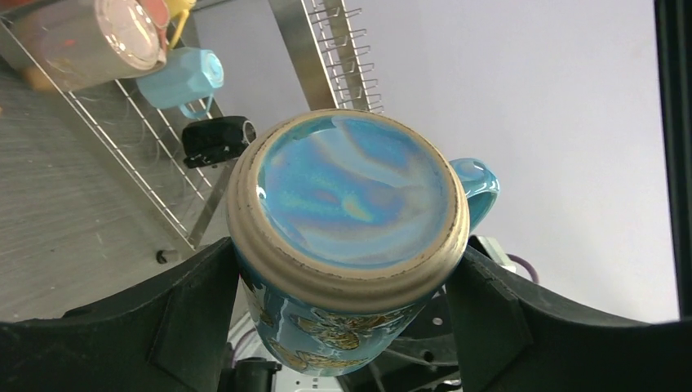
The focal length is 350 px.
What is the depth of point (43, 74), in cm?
38.6
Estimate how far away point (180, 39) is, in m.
0.728
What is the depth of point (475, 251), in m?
0.117
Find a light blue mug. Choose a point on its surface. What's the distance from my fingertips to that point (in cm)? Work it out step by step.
Where the fingertips would meet: at (340, 240), depth ~ 14.9 cm
Light blue mug: at (354, 212), depth ~ 11.2 cm
Ahead = object depth - fingertip depth = 11.2 - 14.9 = -3.7 cm
Right of the fingertips ~ 0.5 cm
Down from the fingertips ~ -1.3 cm
Straight-line distance = sqrt(ahead**2 + right**2 + down**2) = sqrt((-3.7)**2 + 0.5**2 + (-1.3)**2) = 4.0 cm
